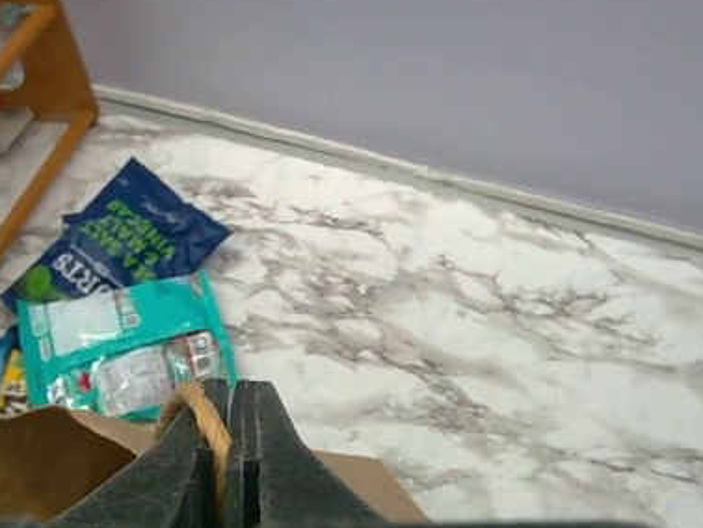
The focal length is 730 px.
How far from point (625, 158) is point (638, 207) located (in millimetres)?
55

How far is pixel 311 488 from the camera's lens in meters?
0.088

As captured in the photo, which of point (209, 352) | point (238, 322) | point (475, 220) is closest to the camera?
point (209, 352)

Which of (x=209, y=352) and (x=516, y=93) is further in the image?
(x=516, y=93)

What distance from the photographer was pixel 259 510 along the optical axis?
79 millimetres

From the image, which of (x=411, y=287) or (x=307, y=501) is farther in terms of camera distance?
(x=411, y=287)

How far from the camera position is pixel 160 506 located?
0.259ft

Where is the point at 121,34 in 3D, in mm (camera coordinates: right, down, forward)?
(-267, -267, 837)

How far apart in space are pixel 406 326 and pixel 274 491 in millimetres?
565

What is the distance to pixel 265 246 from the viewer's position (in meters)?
0.718

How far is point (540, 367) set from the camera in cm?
61.4

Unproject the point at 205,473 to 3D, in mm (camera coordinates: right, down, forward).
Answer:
(-19, 27, 92)

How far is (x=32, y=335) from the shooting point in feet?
1.931

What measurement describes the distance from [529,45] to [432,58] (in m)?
0.089

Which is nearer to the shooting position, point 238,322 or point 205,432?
point 205,432

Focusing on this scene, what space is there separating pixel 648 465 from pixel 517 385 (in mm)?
109

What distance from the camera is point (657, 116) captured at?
650 millimetres

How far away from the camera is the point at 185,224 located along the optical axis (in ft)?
2.222

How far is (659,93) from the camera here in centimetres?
63.6

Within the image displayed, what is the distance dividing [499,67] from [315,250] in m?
0.233

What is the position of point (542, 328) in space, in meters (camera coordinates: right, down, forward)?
(0.160, 0.055, 0.641)

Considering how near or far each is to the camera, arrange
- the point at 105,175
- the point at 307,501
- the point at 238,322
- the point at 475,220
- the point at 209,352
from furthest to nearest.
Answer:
the point at 105,175
the point at 475,220
the point at 238,322
the point at 209,352
the point at 307,501

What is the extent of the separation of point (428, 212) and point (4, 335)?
1.356 feet
